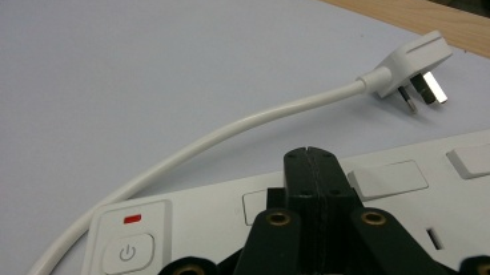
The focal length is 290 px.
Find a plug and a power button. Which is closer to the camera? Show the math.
Plug: at (408, 64), depth ~ 15.0 cm
Power button: at (128, 254), depth ~ 10.3 cm
Depths: 10.3 < 15.0
Answer: power button
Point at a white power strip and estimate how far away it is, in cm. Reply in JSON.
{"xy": [469, 187], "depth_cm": 11.3}
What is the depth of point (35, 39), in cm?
25.1
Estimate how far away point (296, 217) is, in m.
0.071
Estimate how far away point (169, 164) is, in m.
0.143
